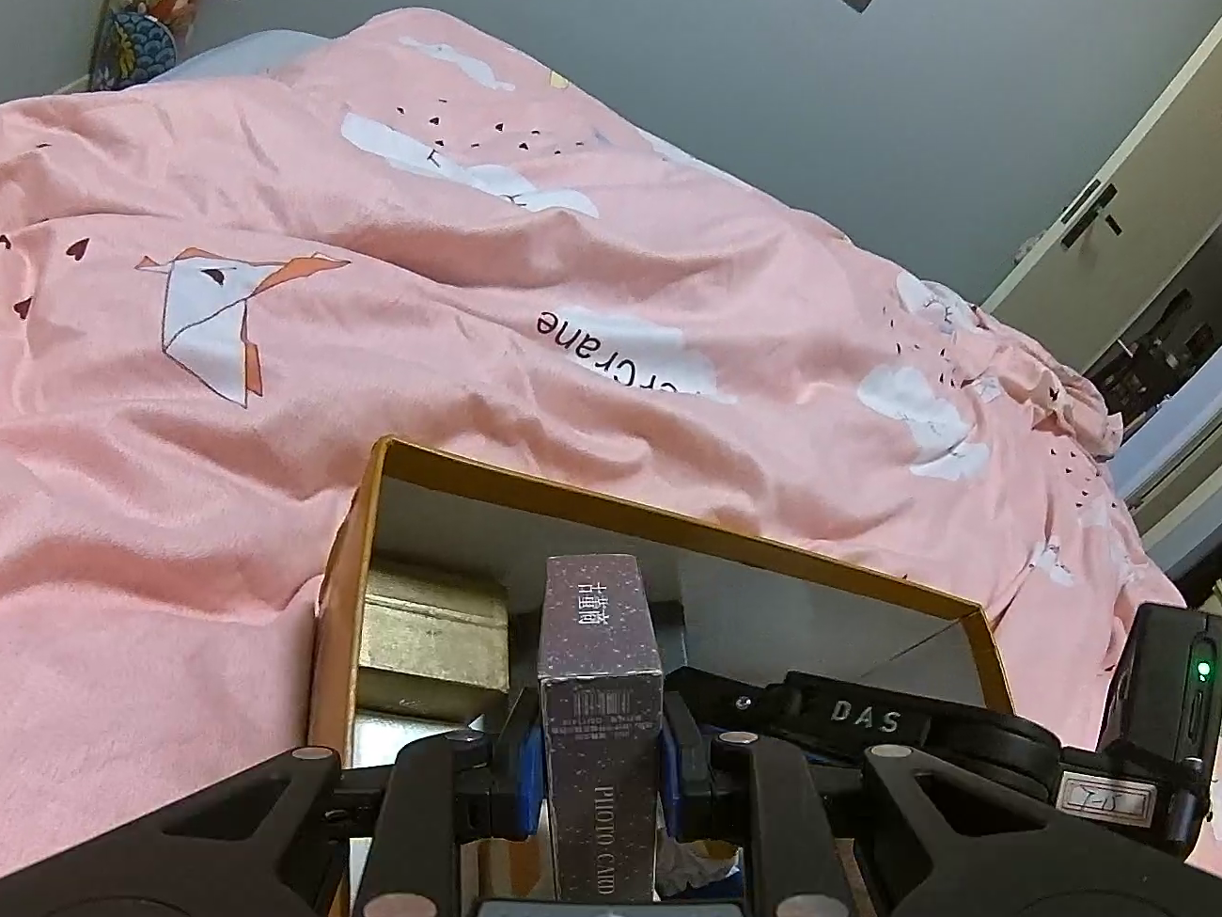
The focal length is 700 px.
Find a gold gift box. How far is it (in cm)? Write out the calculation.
Location: (435, 631)
Endpoints: (427, 718), (442, 572)
Span in the image = √((442 - 427)² + (718 - 572)²) = 147 px
True span ≈ 5.1 cm
Depth = focal length · true span / span in the image = 700 · 5.1 / 147 = 24.3 cm
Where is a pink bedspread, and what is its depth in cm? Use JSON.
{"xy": [143, 325], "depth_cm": 23.5}
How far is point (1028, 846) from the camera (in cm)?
6.2
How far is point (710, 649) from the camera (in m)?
0.321
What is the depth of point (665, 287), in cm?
49.4
